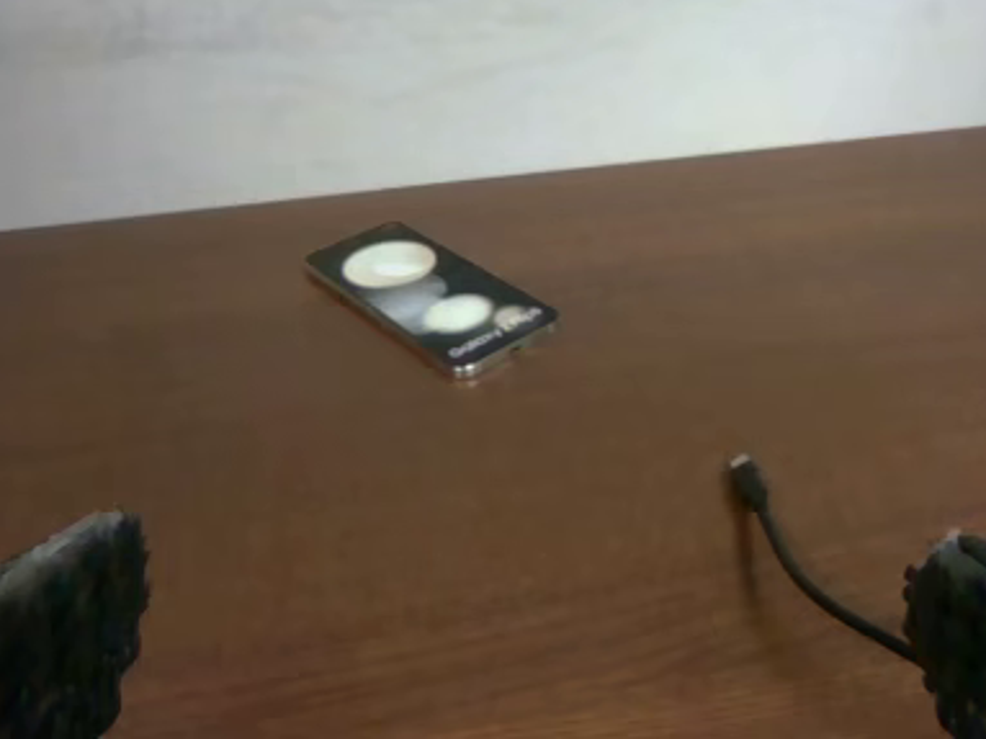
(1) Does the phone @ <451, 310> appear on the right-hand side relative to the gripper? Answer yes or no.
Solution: No.
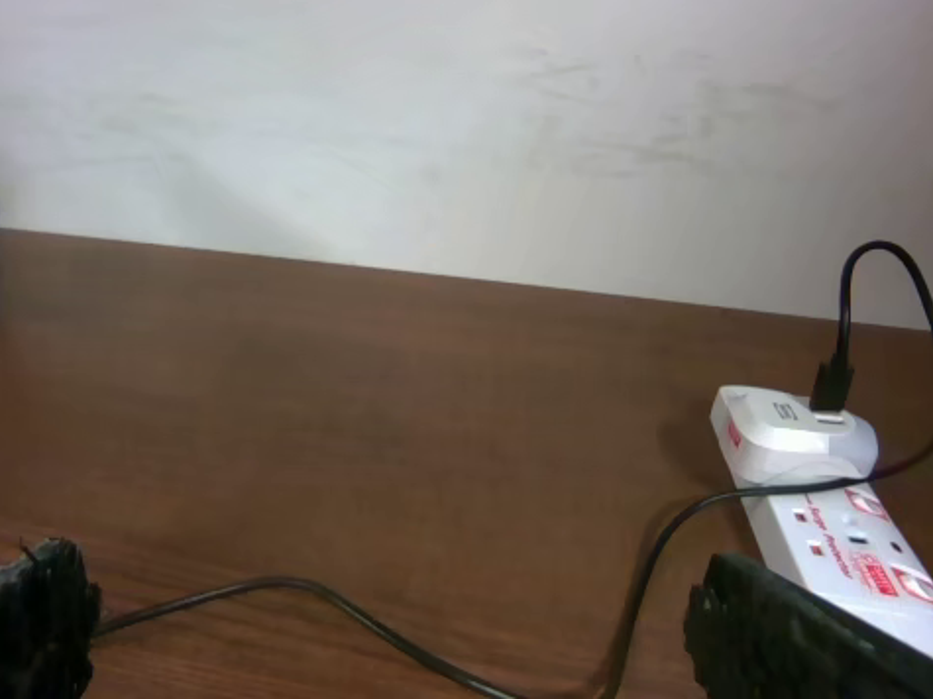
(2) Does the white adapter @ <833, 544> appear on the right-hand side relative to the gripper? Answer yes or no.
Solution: Yes.
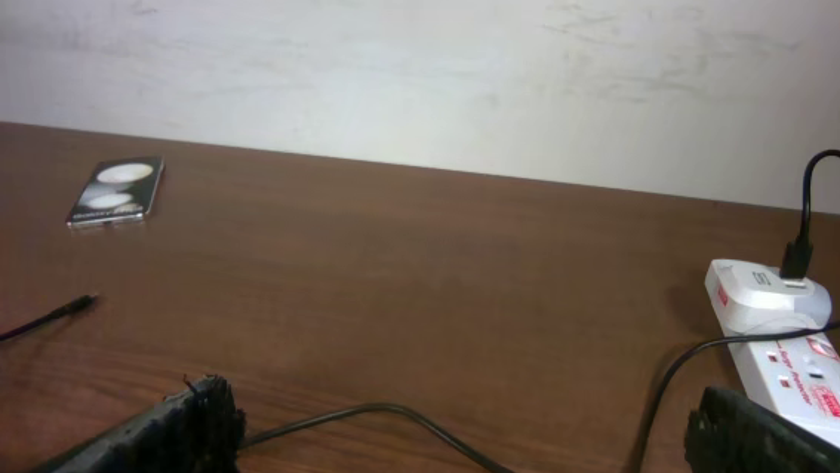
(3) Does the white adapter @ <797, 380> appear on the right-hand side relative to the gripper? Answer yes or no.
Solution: Yes.
